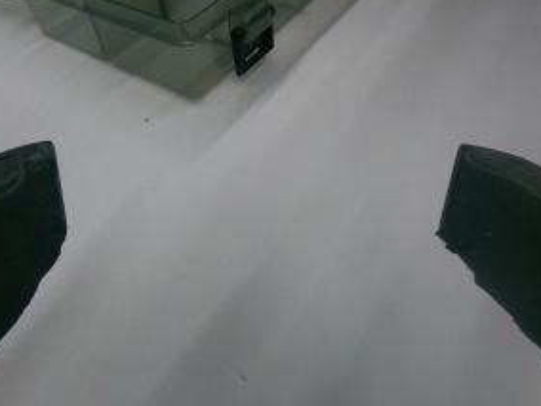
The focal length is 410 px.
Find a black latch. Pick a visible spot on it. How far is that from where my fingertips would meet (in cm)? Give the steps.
Where the fingertips would meet: pixel (262, 200), depth: about 11.2 cm
Black latch: pixel (250, 39), depth: about 18.9 cm
Ahead = object depth - fingertip depth = 18.9 - 11.2 = 7.7 cm
Right of the fingertips: about 0.2 cm
Down from the fingertips: about -7.0 cm
Distance = sqrt(ahead^2 + right^2 + down^2) = sqrt(7.7^2 + 0.2^2 + (-7.0)^2) = 10.4 cm
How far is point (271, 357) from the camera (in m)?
0.122
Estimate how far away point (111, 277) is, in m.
0.143
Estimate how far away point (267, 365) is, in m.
0.120
